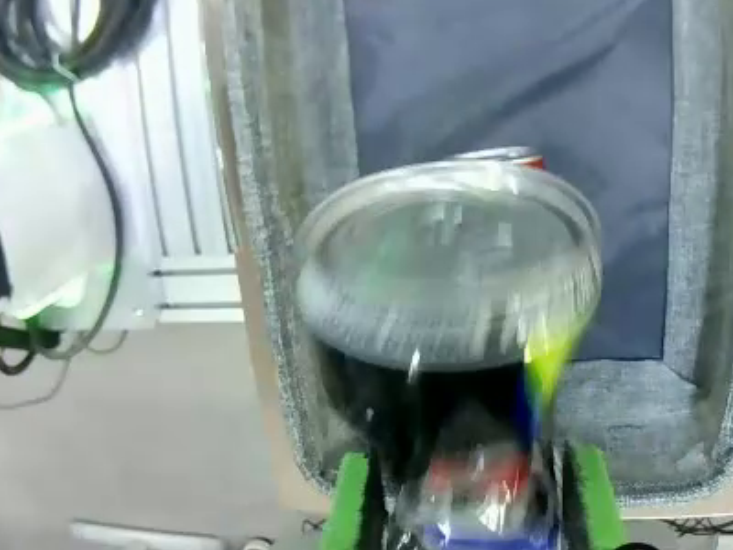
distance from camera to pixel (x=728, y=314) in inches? 12
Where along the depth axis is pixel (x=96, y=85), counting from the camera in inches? 20
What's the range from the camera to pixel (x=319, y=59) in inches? 12
